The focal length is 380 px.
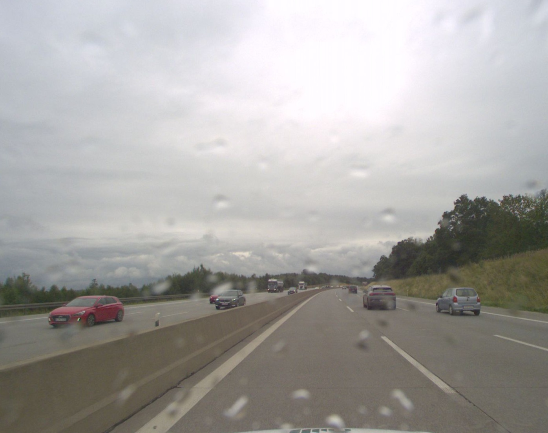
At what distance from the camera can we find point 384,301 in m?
21.7

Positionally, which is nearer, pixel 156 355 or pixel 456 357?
pixel 156 355

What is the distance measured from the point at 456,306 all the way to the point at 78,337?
55.3 feet

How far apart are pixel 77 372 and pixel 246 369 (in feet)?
11.6

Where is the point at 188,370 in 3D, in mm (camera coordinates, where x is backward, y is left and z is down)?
(-6442, 1460, 2644)

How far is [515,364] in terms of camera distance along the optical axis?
653 centimetres

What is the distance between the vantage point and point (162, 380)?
212 inches

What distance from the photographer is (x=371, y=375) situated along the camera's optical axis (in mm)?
5992

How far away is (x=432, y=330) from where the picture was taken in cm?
1213

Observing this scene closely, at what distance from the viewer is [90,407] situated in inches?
153

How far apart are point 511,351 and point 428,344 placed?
6.35 feet

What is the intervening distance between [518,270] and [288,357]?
36.1 m

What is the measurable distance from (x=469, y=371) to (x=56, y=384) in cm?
614

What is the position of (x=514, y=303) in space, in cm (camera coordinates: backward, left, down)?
(-2423, -1673, 583)

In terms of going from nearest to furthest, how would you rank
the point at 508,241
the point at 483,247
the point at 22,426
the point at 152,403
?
the point at 22,426 → the point at 152,403 → the point at 508,241 → the point at 483,247

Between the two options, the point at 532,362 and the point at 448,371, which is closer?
the point at 448,371

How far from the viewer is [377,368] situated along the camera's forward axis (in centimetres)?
646

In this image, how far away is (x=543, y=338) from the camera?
964 cm

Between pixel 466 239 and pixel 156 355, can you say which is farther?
pixel 466 239

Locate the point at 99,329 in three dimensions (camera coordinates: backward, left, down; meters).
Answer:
(-17.34, 7.71, 5.07)

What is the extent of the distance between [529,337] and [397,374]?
654cm

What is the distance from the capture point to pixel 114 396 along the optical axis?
4.32 metres

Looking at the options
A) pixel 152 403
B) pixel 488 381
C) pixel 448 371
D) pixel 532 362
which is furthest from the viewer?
pixel 532 362
